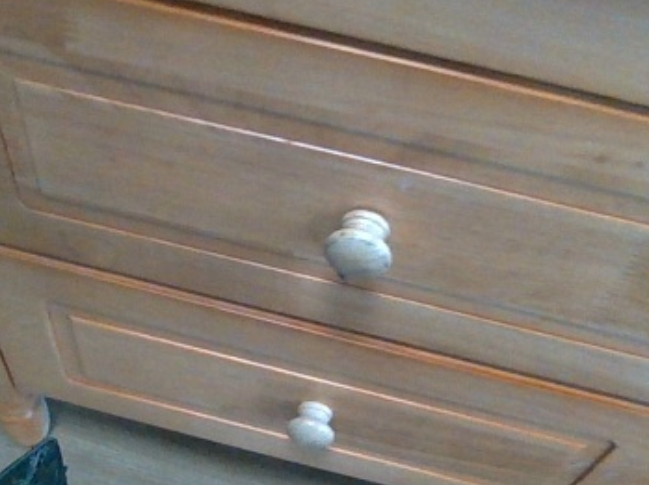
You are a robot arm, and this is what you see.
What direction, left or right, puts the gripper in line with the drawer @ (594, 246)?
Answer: right
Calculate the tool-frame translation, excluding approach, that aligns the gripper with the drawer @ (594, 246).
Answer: 10 cm to the right, 5 cm down
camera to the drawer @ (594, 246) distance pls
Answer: 26 cm
